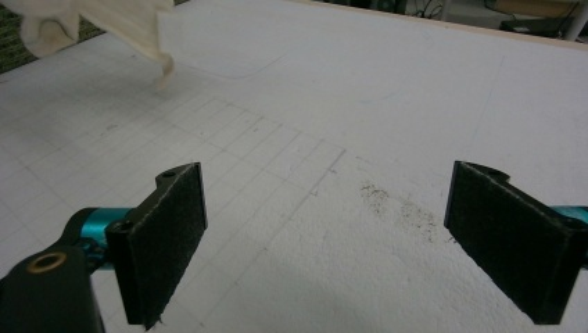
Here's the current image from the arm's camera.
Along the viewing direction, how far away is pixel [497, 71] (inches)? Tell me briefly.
11.2 inches.
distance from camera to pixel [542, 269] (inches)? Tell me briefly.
Around 2.6 inches.
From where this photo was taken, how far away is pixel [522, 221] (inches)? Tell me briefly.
Looks like 2.8 inches.
